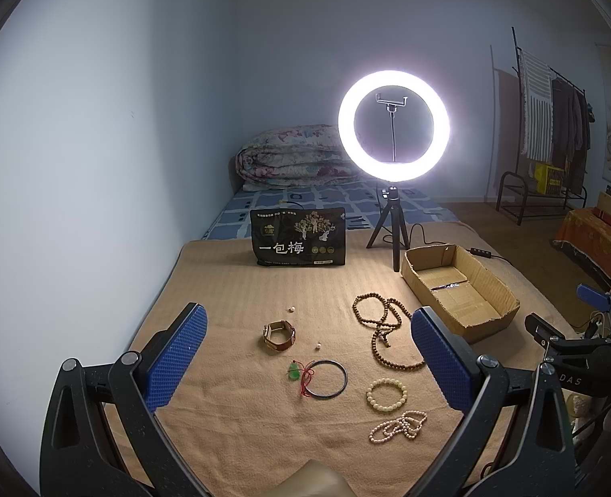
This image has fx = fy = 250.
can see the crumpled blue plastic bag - no
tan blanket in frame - yes
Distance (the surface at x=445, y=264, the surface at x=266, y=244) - 464 millimeters
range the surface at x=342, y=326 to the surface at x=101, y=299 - 463 millimeters
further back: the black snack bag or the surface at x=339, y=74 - the surface at x=339, y=74
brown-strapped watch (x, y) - x=278, y=335
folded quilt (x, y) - x=294, y=156
